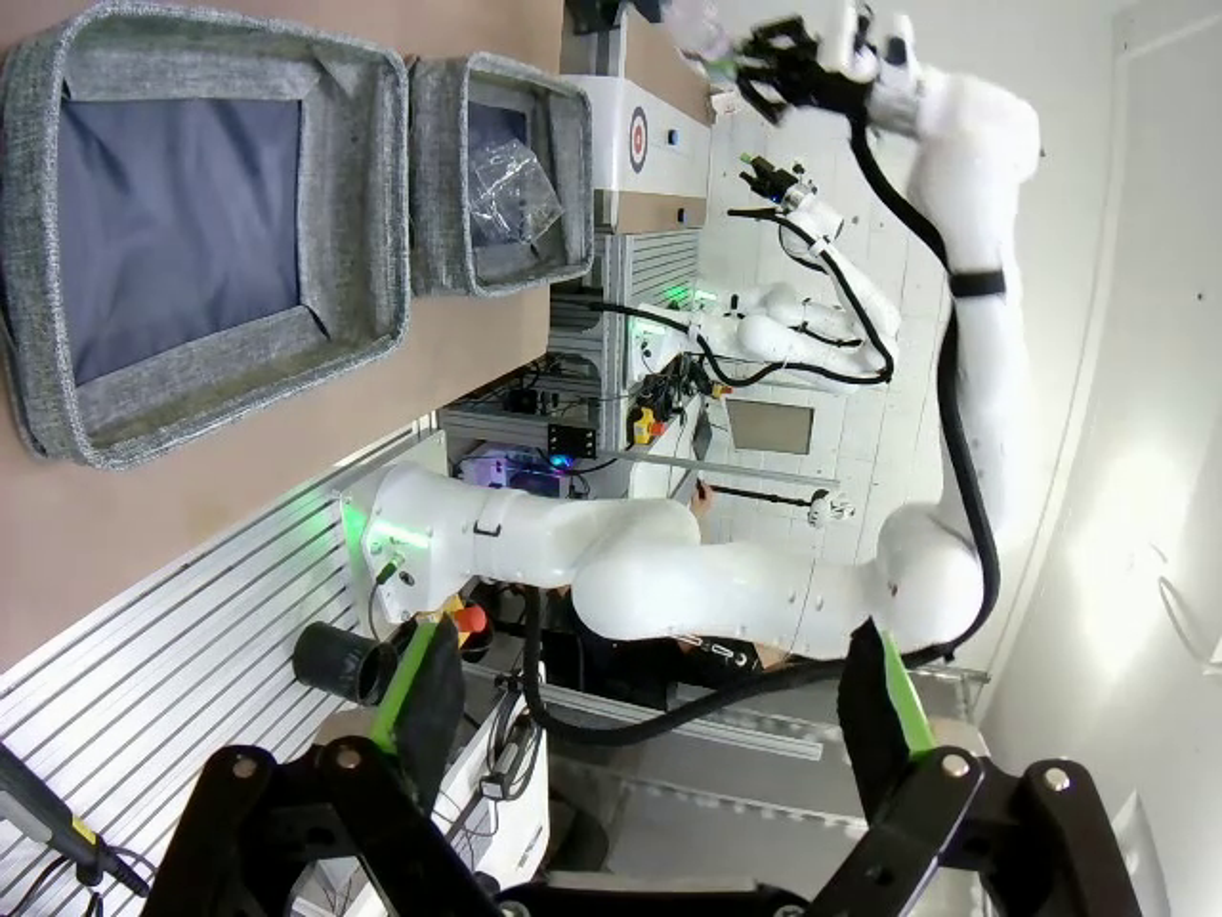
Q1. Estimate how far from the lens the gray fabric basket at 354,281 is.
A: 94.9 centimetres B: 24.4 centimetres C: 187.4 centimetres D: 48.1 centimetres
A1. D

